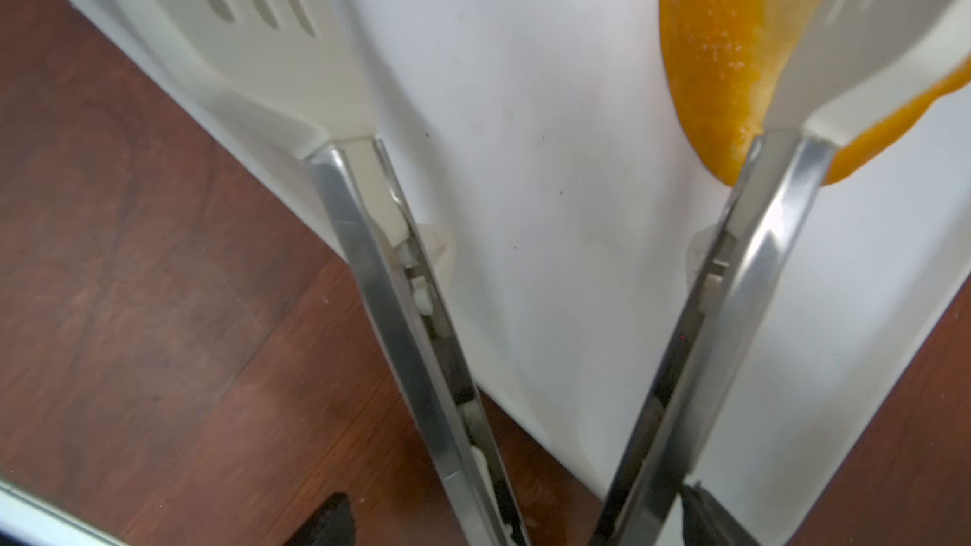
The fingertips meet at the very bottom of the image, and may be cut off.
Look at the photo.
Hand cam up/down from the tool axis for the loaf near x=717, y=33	up
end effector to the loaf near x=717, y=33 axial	6cm
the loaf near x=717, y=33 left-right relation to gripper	right
